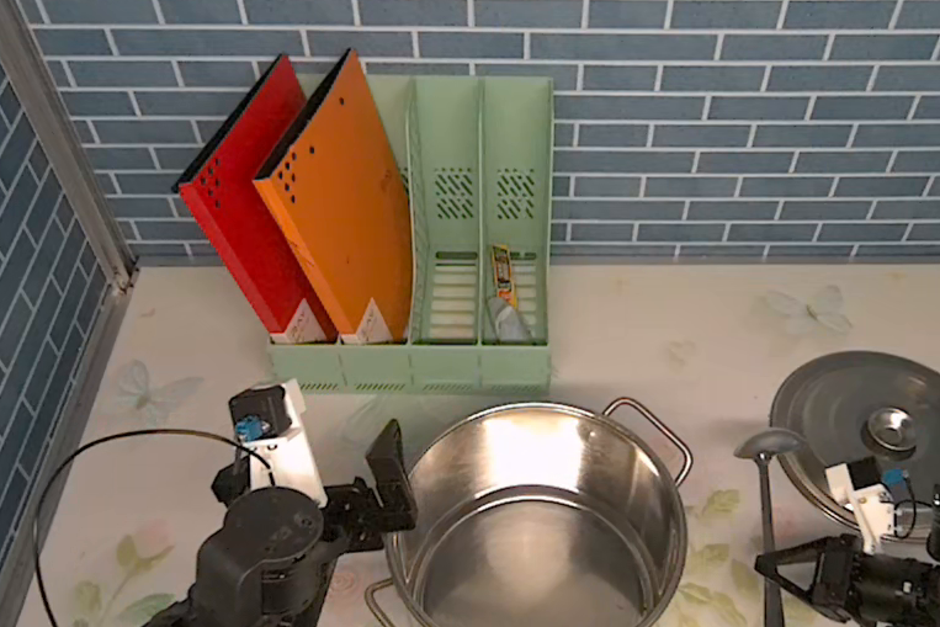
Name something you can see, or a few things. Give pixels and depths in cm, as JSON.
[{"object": "orange folder", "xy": [336, 189], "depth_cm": 90.9}, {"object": "red folder", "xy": [221, 181], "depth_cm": 90.6}, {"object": "small item in organizer", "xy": [510, 320], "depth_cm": 114.7}, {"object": "green file organizer", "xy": [478, 157], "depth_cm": 110.6}]
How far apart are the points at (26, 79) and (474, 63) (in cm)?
50.2
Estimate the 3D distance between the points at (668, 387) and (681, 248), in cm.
24.9
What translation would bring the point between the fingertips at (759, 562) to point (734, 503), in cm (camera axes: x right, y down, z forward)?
1.0, -3.1, 13.9
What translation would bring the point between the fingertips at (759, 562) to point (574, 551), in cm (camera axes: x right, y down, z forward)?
-17.0, 1.1, 9.4
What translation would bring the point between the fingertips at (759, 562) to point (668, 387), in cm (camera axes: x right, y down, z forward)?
-4.6, -15.3, 24.2
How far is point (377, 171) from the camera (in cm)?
109.5
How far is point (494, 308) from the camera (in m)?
1.156
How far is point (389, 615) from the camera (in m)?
0.737
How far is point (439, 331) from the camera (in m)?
1.146
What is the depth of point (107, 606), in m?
0.922
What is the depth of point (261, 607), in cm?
52.9
